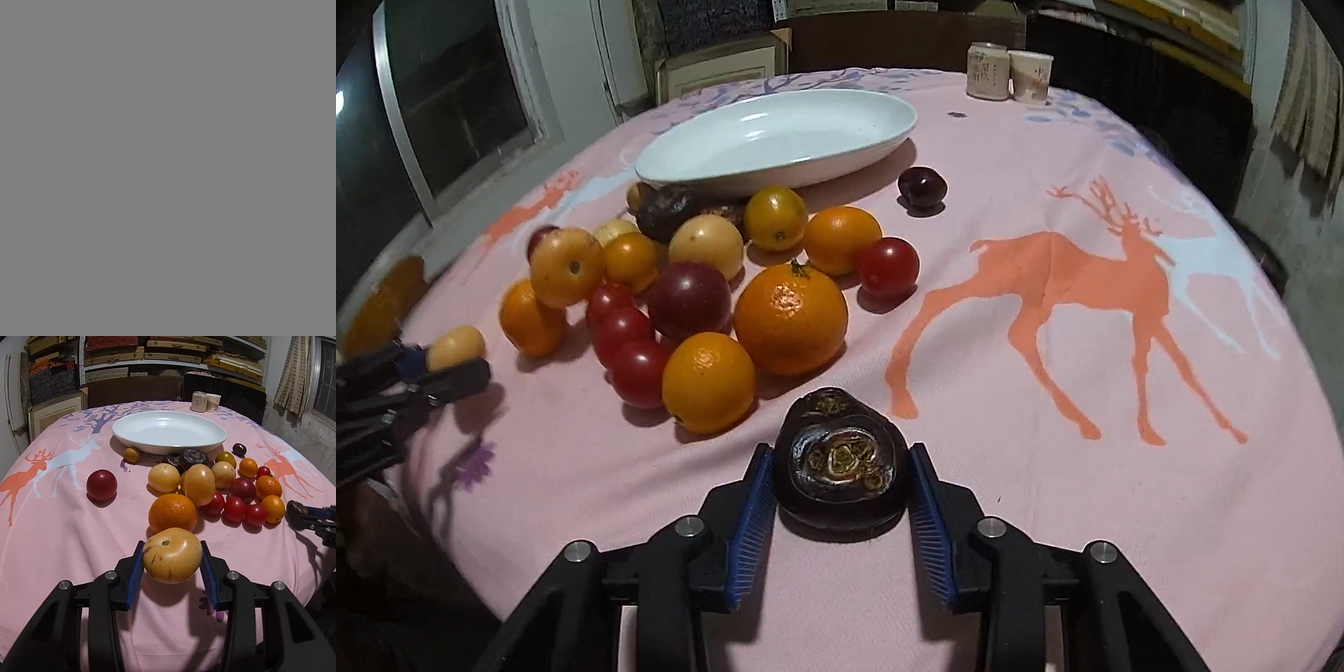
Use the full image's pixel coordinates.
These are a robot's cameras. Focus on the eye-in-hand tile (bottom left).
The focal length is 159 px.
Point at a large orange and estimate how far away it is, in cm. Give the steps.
Pixel: (173, 513)
Opposite edges: (148, 514), (197, 511)
Apparent span = sqrt((197 - 148)^2 + (514 - 511)^2) = 49 px
Physical span: about 4.6 cm
Distance = focal length * physical span / apparent span = 159 * 4.6 / 49 = 14.9 cm
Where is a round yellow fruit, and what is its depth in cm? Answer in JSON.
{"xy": [172, 558], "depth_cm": 9.1}
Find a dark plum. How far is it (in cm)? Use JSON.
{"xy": [240, 449], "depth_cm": 30.9}
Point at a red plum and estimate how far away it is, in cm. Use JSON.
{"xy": [101, 486], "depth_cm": 17.8}
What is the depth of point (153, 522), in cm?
14.5
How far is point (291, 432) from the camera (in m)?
1.179
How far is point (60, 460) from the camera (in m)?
0.253
